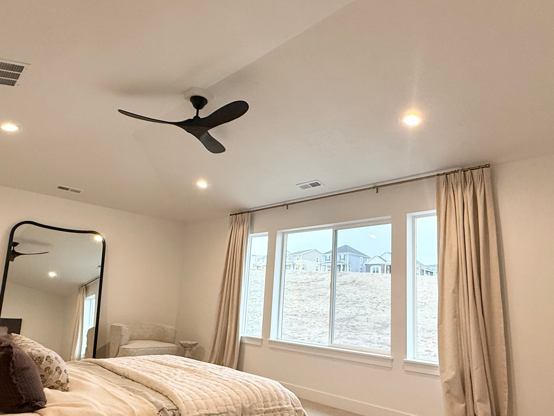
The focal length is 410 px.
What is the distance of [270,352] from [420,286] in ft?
7.41

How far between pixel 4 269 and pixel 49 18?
386 cm

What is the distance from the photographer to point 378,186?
4542 mm

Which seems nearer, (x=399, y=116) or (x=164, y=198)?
(x=399, y=116)

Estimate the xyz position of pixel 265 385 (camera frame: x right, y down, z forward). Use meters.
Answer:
(-0.07, 1.19, 2.69)

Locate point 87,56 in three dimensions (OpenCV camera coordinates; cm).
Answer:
(-132, -104, 296)

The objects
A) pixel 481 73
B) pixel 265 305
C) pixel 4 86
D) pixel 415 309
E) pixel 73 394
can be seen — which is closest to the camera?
pixel 73 394

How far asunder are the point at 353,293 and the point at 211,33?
3197 mm

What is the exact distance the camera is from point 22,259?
210 inches

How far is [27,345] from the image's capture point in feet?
8.49

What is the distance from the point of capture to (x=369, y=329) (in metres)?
4.43

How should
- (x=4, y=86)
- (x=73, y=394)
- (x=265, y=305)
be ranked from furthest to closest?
(x=265, y=305) > (x=4, y=86) > (x=73, y=394)

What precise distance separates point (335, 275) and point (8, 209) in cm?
425

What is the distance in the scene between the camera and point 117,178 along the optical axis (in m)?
5.30

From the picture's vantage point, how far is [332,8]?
2493 millimetres

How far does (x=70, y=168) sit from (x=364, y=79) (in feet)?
12.0

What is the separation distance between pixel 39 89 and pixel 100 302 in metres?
3.46

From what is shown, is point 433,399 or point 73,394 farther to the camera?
point 433,399

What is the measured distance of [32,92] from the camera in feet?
11.3

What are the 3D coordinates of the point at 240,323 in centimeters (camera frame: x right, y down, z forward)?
(-50, 164, 570)

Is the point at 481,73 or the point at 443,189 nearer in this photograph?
the point at 481,73

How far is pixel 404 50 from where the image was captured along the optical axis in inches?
108

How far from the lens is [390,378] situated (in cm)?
403
